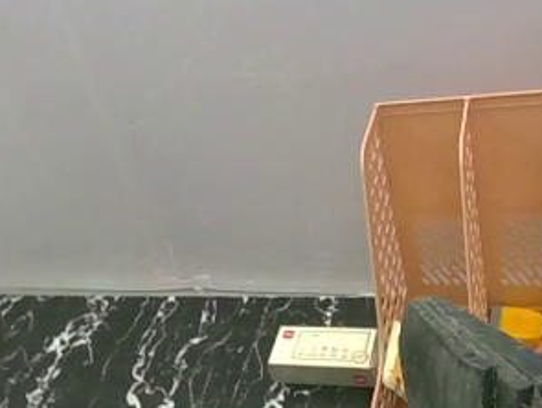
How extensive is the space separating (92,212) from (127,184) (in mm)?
79

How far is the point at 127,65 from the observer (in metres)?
0.796

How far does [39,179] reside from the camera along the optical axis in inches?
36.75

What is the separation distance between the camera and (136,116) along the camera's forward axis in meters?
0.836

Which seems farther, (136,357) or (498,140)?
(136,357)

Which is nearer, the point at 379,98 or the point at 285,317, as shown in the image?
the point at 379,98

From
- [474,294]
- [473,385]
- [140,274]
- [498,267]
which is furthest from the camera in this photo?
[140,274]

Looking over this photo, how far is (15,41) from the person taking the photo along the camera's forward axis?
0.815 metres

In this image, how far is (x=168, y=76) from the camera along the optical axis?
79.3 cm

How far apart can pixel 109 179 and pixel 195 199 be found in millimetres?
116

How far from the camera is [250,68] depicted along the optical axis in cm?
76.1

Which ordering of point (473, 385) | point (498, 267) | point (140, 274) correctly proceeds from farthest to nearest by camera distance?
point (140, 274) > point (498, 267) > point (473, 385)

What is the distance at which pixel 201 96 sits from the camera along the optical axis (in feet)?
2.613

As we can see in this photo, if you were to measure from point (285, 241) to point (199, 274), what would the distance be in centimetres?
13.8

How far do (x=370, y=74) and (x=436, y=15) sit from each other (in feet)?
0.284

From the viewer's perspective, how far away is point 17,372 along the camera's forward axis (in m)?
0.894

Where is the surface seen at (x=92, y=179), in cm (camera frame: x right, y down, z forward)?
(-22.7, -3.1, 90.9)

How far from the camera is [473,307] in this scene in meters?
0.645

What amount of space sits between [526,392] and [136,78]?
753 mm

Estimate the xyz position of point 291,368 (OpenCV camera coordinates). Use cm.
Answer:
(2.0, 17.4, 76.1)

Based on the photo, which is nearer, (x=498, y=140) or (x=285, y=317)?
(x=498, y=140)

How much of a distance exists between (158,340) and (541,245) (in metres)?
0.452

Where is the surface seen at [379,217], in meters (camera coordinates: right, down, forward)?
(0.097, 0.013, 0.661)
